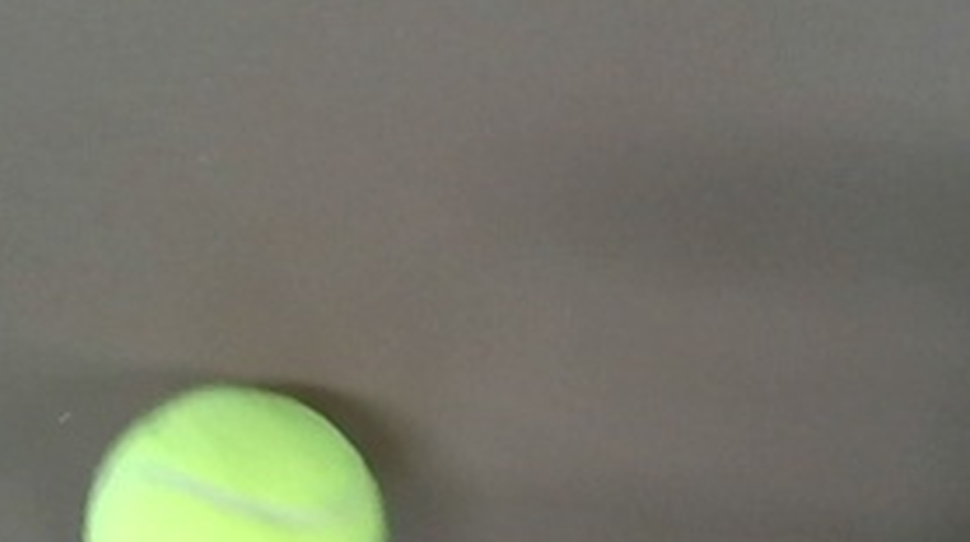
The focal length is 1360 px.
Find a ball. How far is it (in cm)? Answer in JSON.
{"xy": [236, 533], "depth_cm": 31.1}
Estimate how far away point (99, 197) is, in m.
0.33
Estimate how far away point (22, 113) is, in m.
0.33
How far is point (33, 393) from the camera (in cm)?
35.2
